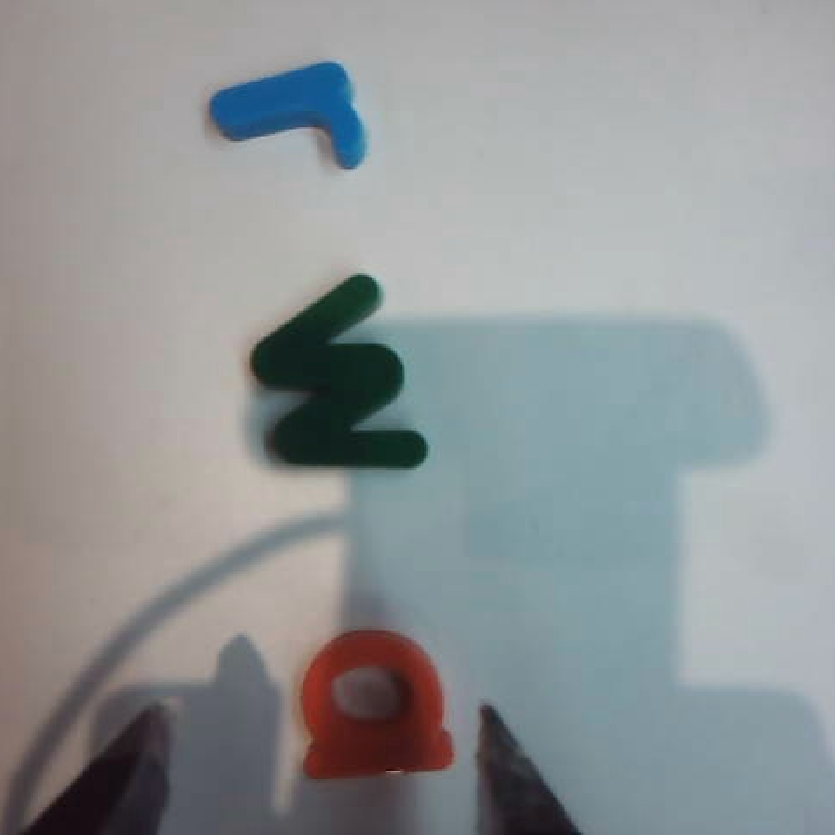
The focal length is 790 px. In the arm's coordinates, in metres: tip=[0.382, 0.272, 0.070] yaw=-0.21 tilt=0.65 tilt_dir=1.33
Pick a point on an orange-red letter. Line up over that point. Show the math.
Orange-red letter: pixel (374, 701)
Going straight down, the gripper lands at: (338, 667)
Error right in the image ~ 0.006 m
Error up in the image ~ -0.005 m
Image right, in the arm's axes = (cos(yaw), sin(yaw)) = (cos(-0.21), sin(-0.21)) = (0.978, -0.208)
Image up, in the arm's axes = (-sin(yaw), cos(yaw)) = (0.208, 0.978)
Move = error right * image right + error up * image up = 0.006 * (0.978, -0.208) + (-0.005) * (0.208, 0.978) = (0.005, -0.006) m
Goal = tip + move = (0.382, 0.272) + (0.005, -0.006) = (0.387, 0.266) m
Distance to move = sqrt(0.005**2 + (-0.006)**2) = 0.008 m
Lined up before moving (within 0.02 m)? 0.008 < 0.02, so yes
